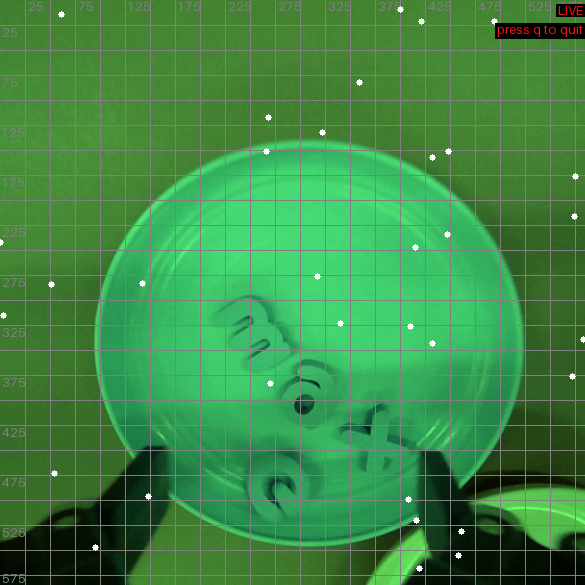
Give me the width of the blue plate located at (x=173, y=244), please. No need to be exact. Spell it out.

one hundred ninety-four millimetres

